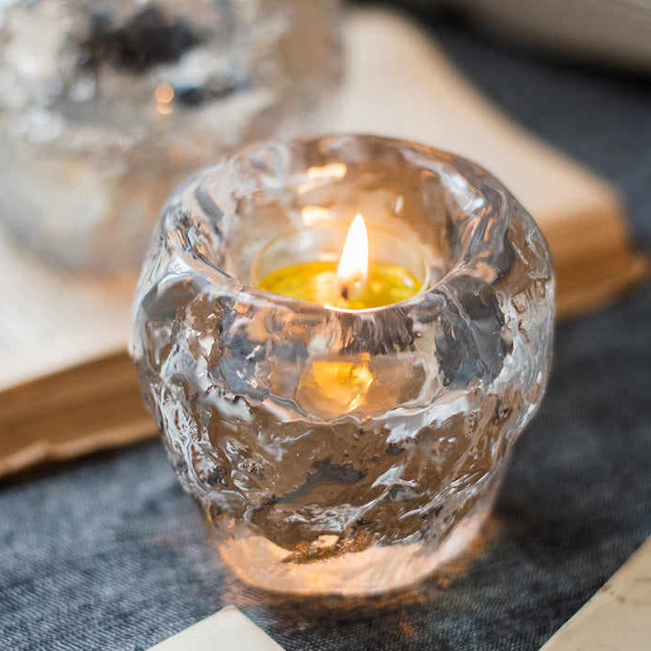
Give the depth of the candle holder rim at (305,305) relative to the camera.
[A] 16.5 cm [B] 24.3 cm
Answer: [B]
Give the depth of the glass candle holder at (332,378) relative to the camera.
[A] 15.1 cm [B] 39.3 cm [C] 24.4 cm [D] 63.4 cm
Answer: [C]
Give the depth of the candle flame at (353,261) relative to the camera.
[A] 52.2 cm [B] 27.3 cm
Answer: [B]
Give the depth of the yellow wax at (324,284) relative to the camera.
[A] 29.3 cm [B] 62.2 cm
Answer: [A]
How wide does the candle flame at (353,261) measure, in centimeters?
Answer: 0.6 cm
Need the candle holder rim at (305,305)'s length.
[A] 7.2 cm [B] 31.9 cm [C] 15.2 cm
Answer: [A]
